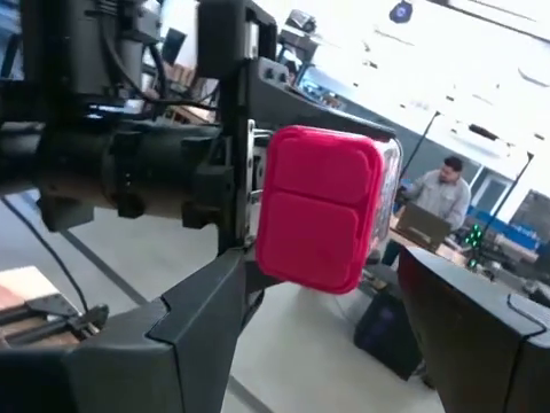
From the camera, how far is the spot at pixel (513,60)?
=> Roughly 3.39 meters
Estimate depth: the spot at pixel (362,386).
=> Roughly 2.39 meters
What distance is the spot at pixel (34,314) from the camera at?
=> Roughly 0.64 meters
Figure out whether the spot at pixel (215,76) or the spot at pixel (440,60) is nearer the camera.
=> The spot at pixel (215,76)
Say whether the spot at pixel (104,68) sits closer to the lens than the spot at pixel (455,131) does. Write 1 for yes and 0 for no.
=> 1
